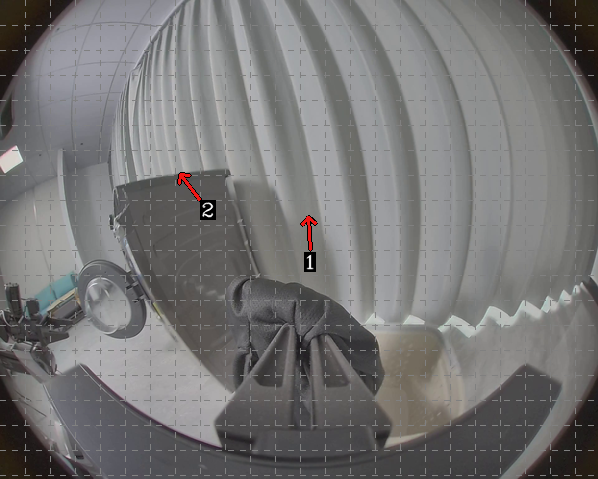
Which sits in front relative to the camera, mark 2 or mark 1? Mark 2, it seems.
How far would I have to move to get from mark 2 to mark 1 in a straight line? 49.5 cm
